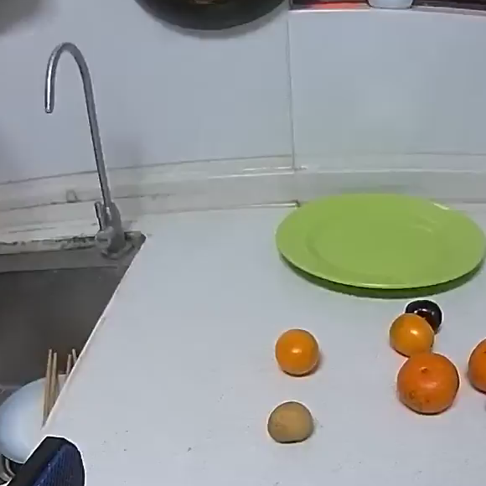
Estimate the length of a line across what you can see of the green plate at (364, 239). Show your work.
True span ≈ 21.8 cm
Edges: (276, 242), (485, 242)
Span in pixels = 485 − 276 = 209 px
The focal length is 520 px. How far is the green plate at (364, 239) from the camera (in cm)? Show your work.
Distance from the camera = focal length × true span / span in pixels = 520 × 21.8 / 209 = 54.2 cm
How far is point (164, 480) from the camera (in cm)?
29.7
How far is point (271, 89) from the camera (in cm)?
59.2
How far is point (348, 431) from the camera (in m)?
0.327
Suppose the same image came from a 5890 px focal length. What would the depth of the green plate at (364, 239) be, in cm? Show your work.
Distance from the camera = focal length × true span / span in pixels = 5890 × 21.8 / 209 = 614.4 cm
